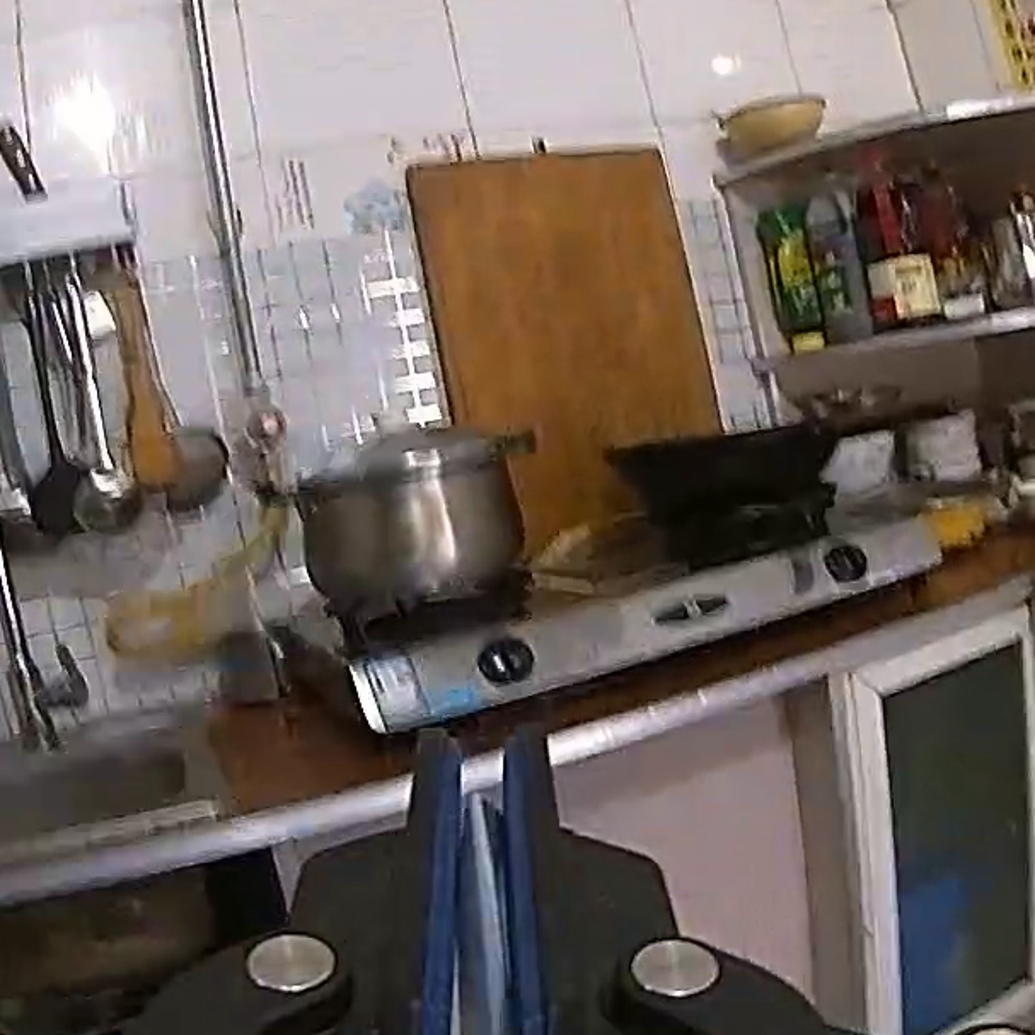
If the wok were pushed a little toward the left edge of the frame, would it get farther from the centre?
No.

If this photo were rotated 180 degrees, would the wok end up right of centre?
No.

